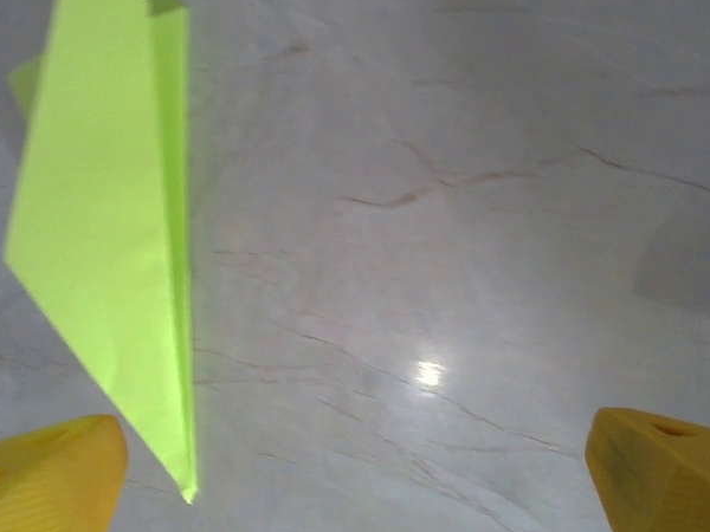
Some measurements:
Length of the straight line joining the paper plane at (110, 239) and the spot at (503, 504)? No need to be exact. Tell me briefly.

~157 mm

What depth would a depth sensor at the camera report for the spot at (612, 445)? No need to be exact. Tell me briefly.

Roughly 86 mm from the viewpoint.

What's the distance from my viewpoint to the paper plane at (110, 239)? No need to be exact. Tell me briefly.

About 156 mm.

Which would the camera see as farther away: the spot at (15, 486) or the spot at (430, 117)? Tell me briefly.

The farther one is the spot at (430, 117).

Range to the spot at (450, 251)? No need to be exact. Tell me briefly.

Maybe 133 mm.

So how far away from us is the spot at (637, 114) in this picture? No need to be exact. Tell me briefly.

It's about 107 mm away.

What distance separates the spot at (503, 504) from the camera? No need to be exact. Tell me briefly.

That's 151 mm.

